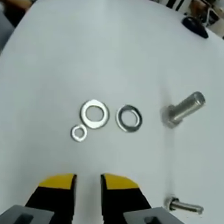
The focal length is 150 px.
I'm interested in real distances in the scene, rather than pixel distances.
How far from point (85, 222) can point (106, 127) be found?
116 millimetres

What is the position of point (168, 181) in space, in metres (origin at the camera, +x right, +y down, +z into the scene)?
(0.078, 0.090, 0.167)

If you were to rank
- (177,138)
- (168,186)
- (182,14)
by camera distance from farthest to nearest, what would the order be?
(182,14), (177,138), (168,186)

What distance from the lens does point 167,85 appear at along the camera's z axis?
0.223 metres

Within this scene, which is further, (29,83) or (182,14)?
(182,14)

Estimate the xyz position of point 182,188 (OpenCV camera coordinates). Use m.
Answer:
(0.105, 0.105, 0.169)

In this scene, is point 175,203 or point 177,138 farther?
point 177,138

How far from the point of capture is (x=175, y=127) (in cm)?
19.8

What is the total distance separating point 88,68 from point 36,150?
128 mm

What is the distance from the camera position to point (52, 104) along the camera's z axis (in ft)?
0.542

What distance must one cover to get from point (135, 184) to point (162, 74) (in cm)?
18.9

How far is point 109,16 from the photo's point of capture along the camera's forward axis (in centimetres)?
26.3

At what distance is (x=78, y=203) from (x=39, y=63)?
190mm

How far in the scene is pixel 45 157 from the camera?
0.463 feet

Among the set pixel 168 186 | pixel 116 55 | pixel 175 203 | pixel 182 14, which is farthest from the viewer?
pixel 182 14

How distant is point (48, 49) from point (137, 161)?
203mm

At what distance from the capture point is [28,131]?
0.478 feet

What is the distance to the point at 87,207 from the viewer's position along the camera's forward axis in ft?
0.437

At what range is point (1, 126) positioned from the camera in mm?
138

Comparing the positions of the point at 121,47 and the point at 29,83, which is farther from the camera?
the point at 121,47

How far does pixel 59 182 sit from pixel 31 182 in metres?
0.073

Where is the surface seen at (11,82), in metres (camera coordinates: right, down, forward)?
(-0.135, -0.041, 0.160)

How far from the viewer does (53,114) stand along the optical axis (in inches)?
6.34
